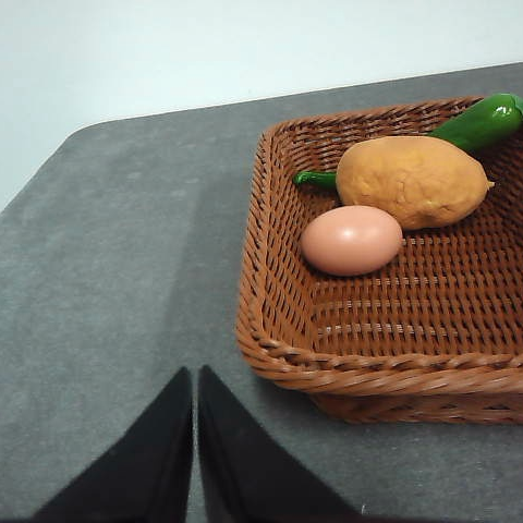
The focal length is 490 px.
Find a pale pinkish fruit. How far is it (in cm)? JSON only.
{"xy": [351, 241], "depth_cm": 29.2}
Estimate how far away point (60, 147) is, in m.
0.697
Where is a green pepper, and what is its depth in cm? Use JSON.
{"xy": [484, 121], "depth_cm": 34.3}
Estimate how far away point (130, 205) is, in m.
0.483
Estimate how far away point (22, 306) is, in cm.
36.9
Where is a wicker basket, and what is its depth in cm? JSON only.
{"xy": [275, 349], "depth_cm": 20.6}
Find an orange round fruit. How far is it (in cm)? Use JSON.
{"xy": [413, 181], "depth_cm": 30.7}
